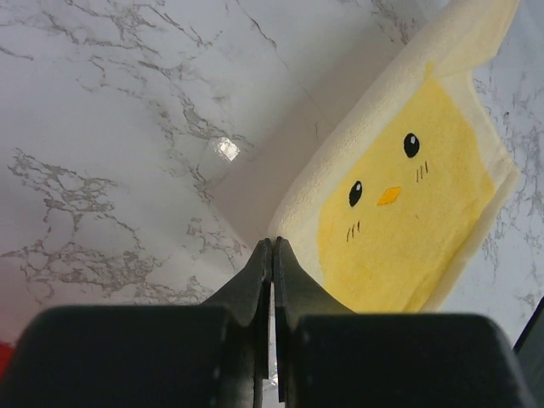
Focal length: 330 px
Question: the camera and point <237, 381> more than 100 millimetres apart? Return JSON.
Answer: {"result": false}

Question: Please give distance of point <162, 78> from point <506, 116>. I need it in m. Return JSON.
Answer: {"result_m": 0.329}

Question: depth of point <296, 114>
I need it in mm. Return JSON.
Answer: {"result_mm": 230}

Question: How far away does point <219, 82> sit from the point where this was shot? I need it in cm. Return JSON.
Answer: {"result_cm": 20.5}

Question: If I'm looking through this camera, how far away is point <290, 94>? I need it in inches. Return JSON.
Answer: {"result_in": 8.9}

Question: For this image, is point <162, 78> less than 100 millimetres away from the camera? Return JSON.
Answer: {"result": false}

